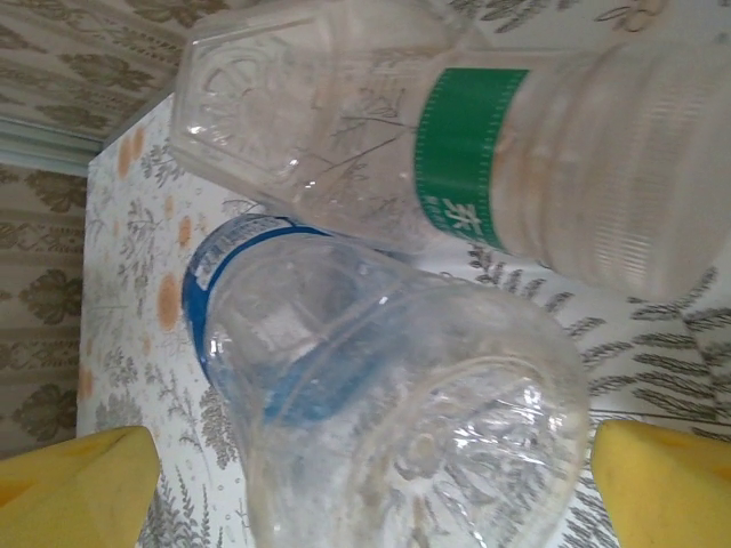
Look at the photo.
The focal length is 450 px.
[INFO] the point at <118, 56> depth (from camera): 0.356 metres
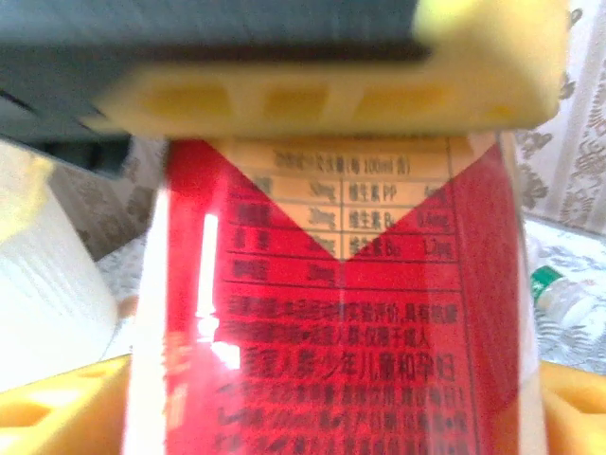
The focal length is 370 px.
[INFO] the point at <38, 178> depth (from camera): 0.332 metres
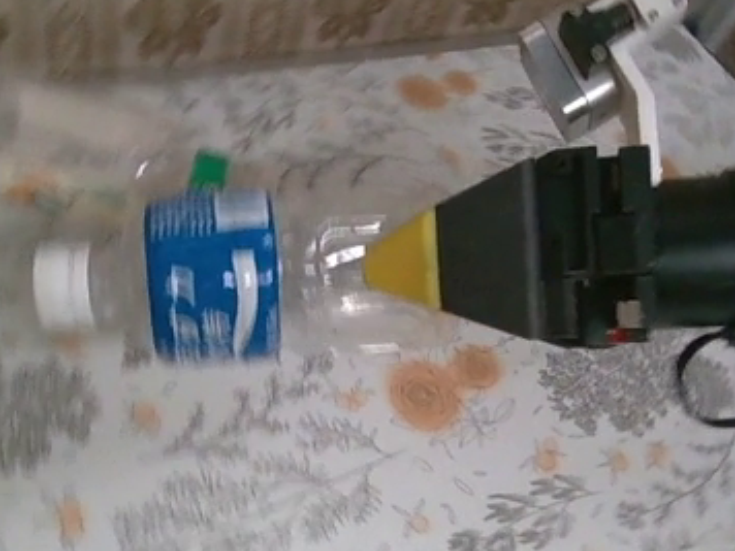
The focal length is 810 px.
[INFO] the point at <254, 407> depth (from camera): 0.415 metres
